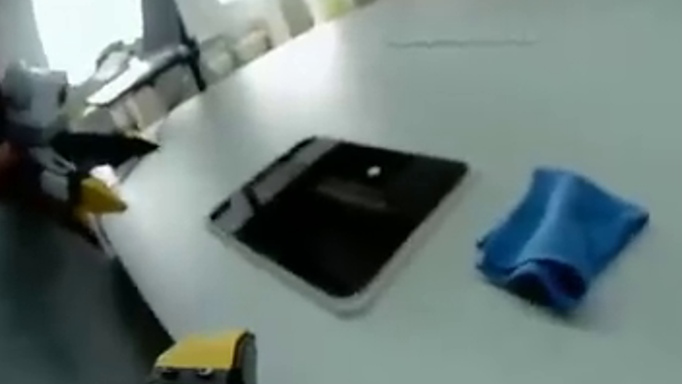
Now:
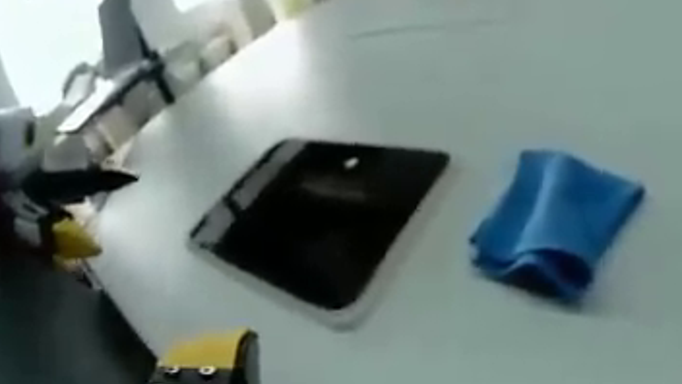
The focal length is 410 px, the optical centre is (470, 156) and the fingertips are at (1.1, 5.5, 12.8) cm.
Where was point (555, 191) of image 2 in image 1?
[563, 207]
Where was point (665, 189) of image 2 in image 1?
[669, 215]
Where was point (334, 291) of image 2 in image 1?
[344, 281]
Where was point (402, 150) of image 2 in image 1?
[424, 158]
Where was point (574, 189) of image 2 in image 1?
[581, 207]
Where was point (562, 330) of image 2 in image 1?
[560, 341]
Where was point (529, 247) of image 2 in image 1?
[533, 256]
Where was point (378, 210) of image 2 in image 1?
[394, 216]
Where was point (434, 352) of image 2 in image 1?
[433, 346]
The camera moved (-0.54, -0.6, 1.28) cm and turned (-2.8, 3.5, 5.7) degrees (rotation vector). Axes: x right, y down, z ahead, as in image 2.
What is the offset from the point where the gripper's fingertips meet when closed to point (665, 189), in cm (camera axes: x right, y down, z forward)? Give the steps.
Match in image 1: (669, 215)
Lens distortion: too large to triangulate
Depth ≈ 25.0 cm
Right of the camera ≈ 12.9 cm
Down from the camera ≈ 2.1 cm
From the fingertips = (right, down, depth) - fingertips = (12.9, 2.1, 25.0) - (1.1, 5.5, 12.8) = (11.8, -3.4, 12.2) cm
Would the fingertips close on that exact spot? no
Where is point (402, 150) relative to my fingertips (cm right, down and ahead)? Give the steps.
Match in image 1: (424, 158)
Lens distortion: small
Corrected for the turn = (424, 158) rotated by (2.8, -3.5, -5.7) degrees = (398, 144)
Shift in y = 144 - 150 = -6 px, too small to triangulate
Depth ≈ 34.7 cm
Right of the camera ≈ -5.9 cm
Down from the camera ≈ -0.6 cm
From the fingertips = (right, down, depth) - fingertips = (-5.9, -0.6, 34.7) - (1.1, 5.5, 12.8) = (-7.0, -6.1, 21.9) cm
Would the fingertips close on that exact spot? no
